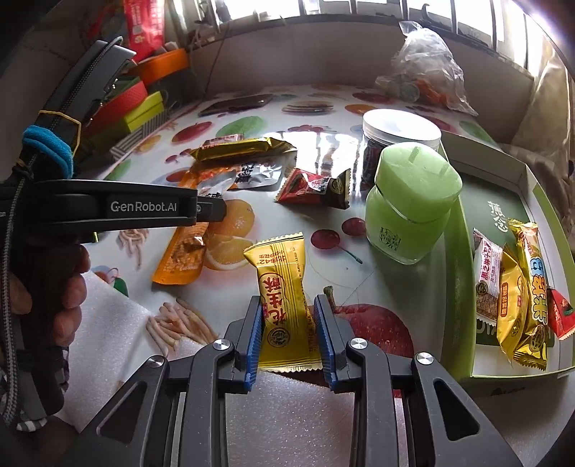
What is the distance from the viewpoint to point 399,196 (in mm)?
101

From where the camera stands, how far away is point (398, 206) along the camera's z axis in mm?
105

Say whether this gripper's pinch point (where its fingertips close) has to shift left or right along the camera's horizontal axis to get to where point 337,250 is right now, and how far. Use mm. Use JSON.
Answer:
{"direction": "right", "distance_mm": 35}

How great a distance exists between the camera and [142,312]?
137 millimetres

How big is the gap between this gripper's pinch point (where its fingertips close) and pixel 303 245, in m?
0.037

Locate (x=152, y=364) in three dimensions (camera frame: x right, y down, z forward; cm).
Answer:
(-4.8, 4.3, 6.0)

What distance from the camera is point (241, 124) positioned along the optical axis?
0.329m

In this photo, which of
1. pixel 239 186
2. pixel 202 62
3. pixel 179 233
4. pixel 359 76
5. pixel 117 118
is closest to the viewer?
pixel 179 233

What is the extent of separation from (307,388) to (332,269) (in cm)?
7.6

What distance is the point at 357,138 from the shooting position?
9.78 inches

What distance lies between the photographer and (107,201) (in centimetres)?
6.1

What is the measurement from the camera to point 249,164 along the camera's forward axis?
226 millimetres

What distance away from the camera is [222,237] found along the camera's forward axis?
173 millimetres

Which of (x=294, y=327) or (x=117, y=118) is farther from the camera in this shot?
(x=117, y=118)

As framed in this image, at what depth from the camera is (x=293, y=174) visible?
0.636 ft

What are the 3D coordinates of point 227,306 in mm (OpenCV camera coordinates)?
(-38, 40, 137)

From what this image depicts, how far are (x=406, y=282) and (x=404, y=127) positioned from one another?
4.65 inches

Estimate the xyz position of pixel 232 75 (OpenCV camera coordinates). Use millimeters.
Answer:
(-166, -517, 518)

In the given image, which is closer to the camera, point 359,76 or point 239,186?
point 239,186

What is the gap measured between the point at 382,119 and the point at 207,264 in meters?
0.184

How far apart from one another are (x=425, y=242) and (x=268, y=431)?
135 mm

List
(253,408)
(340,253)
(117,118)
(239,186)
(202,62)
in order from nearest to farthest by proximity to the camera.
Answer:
(253,408) → (340,253) → (239,186) → (117,118) → (202,62)

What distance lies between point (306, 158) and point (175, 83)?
635 millimetres

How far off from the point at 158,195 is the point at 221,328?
8.8cm

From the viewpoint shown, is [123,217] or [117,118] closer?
[123,217]

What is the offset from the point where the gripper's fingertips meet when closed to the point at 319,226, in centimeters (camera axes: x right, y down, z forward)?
(2.4, -5.0, 3.7)

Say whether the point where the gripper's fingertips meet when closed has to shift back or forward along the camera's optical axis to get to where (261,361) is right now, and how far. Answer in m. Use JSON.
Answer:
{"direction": "back", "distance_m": 0.026}
